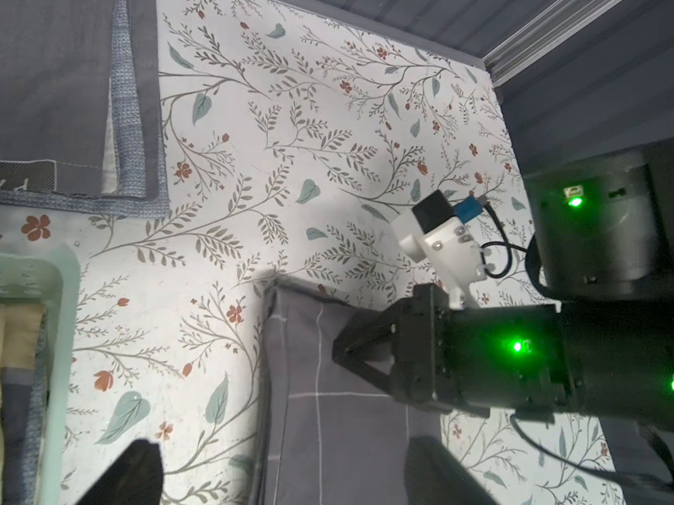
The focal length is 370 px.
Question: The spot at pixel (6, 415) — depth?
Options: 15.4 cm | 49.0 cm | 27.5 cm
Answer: 15.4 cm

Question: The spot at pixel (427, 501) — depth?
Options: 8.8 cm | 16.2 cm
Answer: 8.8 cm

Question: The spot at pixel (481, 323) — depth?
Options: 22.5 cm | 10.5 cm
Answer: 22.5 cm

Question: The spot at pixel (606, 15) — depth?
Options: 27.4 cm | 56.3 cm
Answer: 56.3 cm

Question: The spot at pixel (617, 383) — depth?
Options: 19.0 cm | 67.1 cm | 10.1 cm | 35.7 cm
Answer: 19.0 cm

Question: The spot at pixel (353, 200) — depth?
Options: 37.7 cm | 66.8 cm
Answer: 37.7 cm

